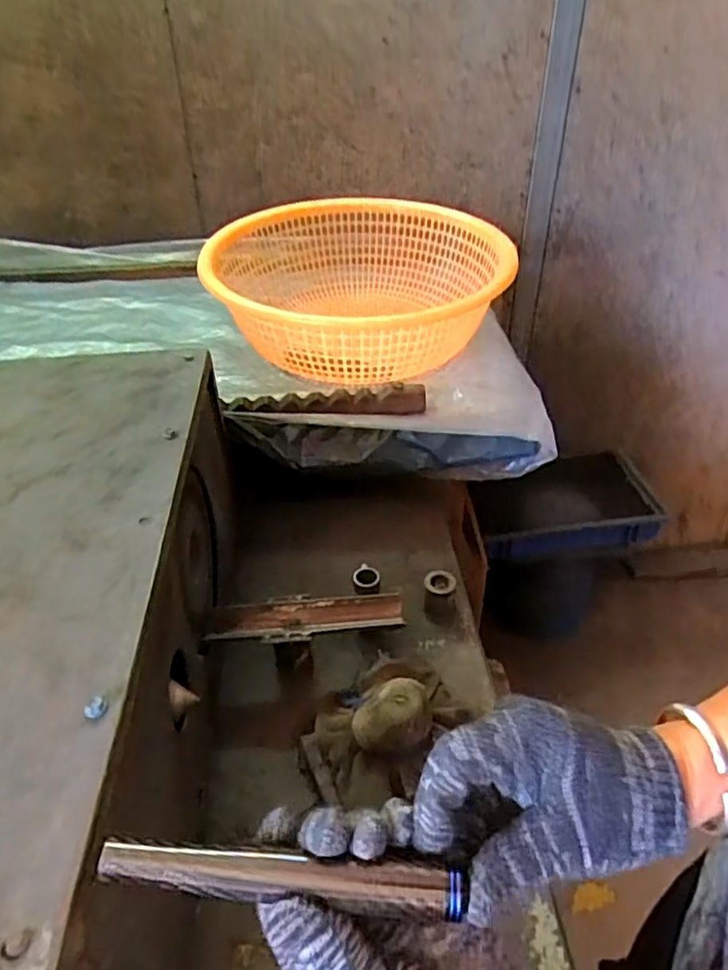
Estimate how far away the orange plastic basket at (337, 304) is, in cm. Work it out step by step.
Edges: (196, 272), (517, 272)
Physical size ≈ 44.1 cm
Size in pixels = 517 − 196 = 321 px
Focal length ≈ 630 px
Depth = focal length × physical size ÷ size in pixels = 630 × 44.1 ÷ 321 = 86.6 cm
